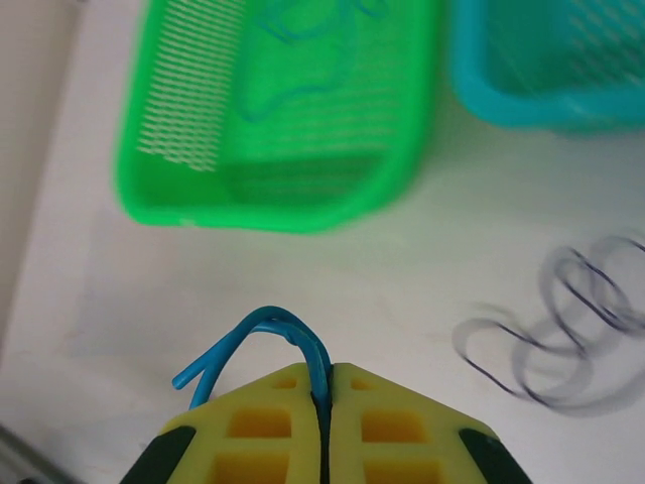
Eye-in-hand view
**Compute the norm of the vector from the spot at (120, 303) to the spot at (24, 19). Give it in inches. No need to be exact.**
21

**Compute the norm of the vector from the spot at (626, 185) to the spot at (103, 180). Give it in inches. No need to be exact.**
22

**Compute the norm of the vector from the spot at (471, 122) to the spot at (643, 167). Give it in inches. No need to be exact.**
4

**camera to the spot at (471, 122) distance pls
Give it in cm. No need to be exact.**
28

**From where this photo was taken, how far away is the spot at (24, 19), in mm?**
635

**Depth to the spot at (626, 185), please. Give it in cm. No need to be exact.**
22

